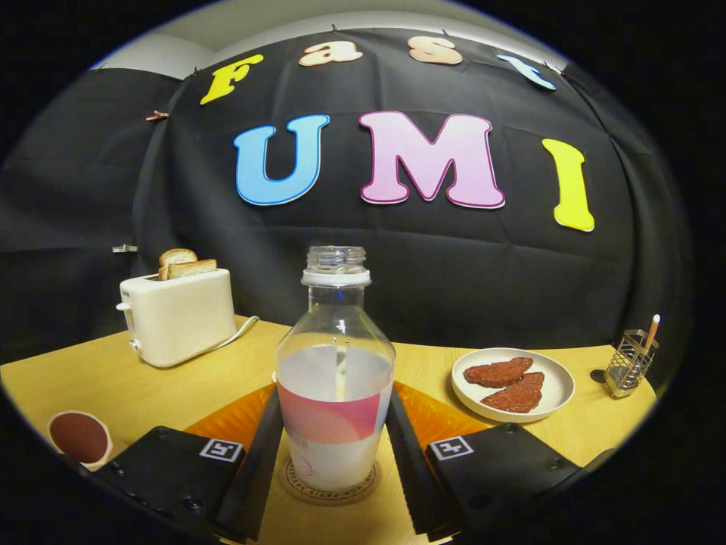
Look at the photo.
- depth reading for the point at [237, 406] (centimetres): 9.5
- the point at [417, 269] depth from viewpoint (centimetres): 53.5
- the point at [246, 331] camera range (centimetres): 49.5
